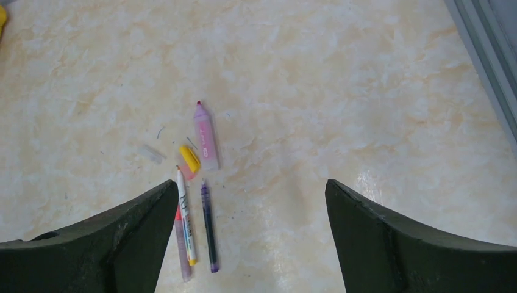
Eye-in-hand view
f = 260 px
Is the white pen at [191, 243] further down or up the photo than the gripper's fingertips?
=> In the photo, the white pen at [191, 243] appears further down.
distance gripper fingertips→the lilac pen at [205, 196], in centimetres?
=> 22 cm, roughly.
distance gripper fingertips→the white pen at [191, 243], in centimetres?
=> 25 cm, roughly.
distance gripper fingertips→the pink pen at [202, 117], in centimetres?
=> 24 cm, roughly.
